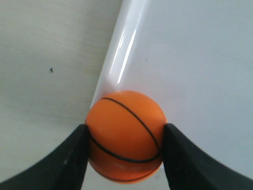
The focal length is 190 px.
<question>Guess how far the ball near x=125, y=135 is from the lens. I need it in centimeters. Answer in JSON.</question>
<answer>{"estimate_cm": 10.6}</answer>
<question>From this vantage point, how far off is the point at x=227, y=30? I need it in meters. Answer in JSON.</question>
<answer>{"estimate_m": 0.147}</answer>
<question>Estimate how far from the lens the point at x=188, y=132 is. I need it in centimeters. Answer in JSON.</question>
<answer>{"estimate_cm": 16.4}</answer>
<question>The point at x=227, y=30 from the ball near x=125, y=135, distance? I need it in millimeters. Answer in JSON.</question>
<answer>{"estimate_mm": 110}</answer>
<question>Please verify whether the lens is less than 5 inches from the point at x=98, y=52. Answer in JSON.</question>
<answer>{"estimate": false}</answer>
